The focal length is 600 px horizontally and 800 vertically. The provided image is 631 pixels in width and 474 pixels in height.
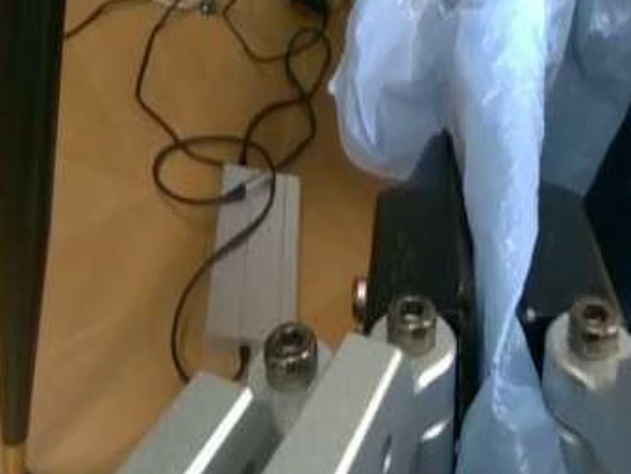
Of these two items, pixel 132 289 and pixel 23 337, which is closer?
pixel 23 337

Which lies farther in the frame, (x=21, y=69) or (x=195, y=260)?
(x=195, y=260)

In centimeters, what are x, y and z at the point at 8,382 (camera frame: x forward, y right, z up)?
(68.3, -30.9, -10.9)

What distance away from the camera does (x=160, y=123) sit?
111.2 centimetres

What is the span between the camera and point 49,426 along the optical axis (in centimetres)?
85.9

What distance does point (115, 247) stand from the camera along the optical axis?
98.9 centimetres

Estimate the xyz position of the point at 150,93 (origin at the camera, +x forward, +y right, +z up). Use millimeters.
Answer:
(1137, -294, 198)

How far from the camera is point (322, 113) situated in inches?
46.89

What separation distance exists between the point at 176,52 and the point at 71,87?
190 millimetres

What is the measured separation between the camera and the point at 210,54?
3.961ft

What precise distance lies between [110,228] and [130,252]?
0.046m

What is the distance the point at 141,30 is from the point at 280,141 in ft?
1.049

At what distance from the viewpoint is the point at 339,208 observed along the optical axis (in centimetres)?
109.9

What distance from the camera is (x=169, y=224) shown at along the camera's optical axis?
102.2cm

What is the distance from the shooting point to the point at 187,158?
1086 millimetres

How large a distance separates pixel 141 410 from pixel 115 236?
22.4 cm
